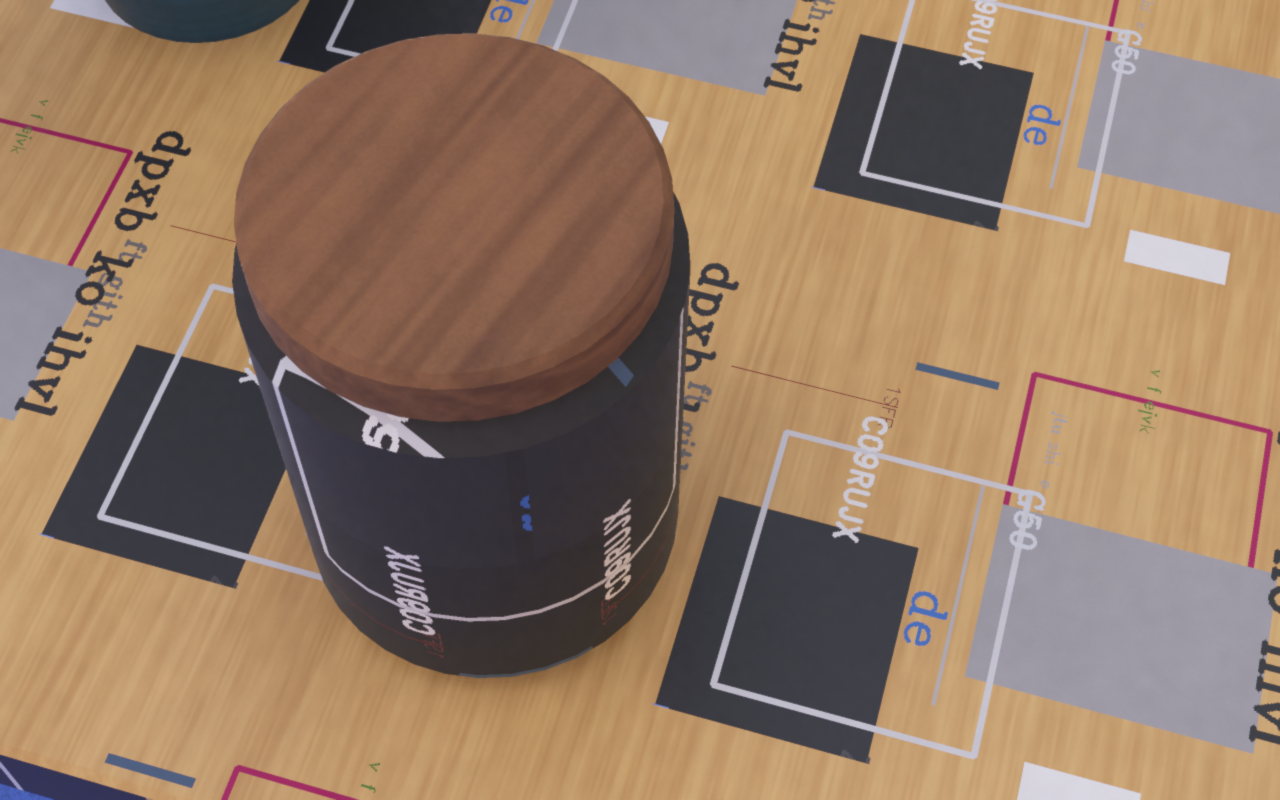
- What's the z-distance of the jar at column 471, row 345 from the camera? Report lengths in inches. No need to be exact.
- 13 inches
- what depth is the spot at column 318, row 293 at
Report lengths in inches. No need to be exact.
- 13 inches
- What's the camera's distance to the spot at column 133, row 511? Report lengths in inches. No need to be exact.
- 18 inches
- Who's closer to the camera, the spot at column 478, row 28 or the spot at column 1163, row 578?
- The spot at column 1163, row 578
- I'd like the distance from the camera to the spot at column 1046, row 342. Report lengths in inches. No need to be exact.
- 19 inches
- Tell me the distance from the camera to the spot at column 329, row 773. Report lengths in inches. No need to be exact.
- 17 inches
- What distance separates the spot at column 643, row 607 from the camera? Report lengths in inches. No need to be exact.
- 18 inches
